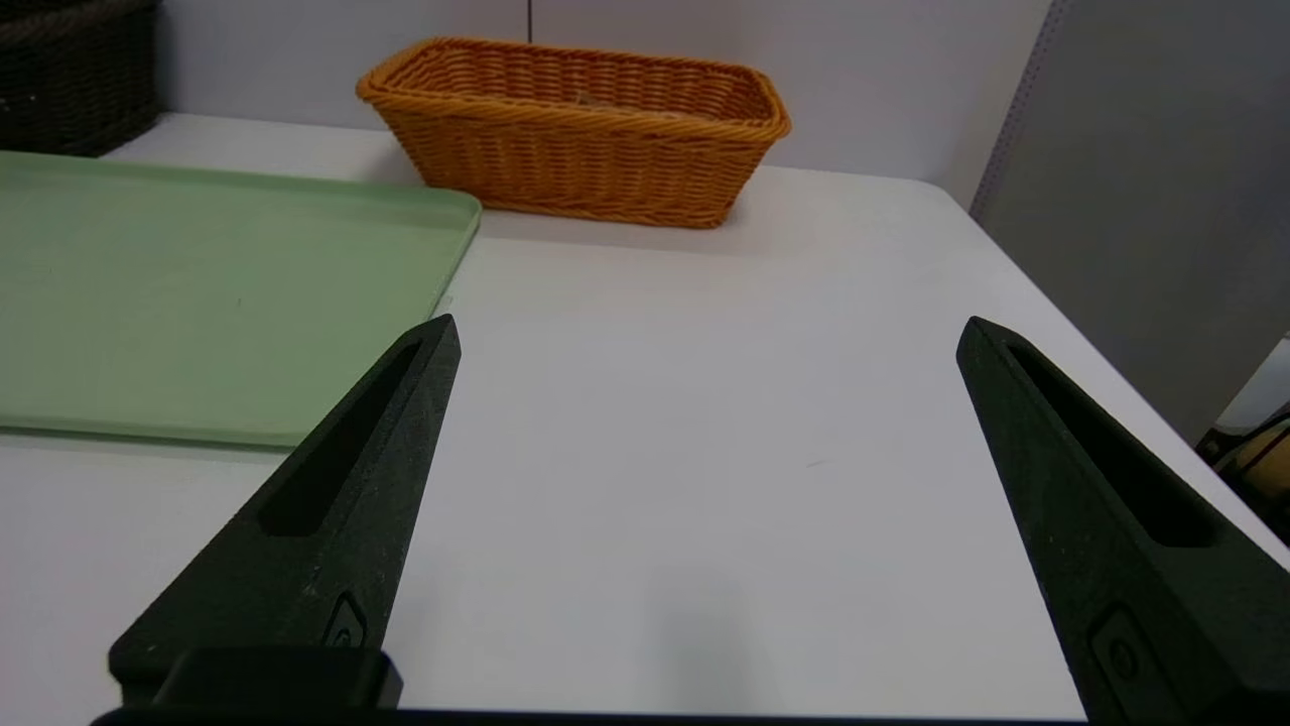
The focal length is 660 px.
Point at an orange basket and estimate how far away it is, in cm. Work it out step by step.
Pixel: (575, 135)
Opposite edges: (378, 113), (766, 151)
Size in pixels = √((766 - 378)² + (151 - 113)²) = 390 px
Actual size ≈ 25.9 cm
Depth = focal length · actual size / size in pixels = 660 · 25.9 / 390 = 43.8 cm
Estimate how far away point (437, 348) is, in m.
0.110
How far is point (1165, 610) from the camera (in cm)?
6.7
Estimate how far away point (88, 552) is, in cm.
22.7
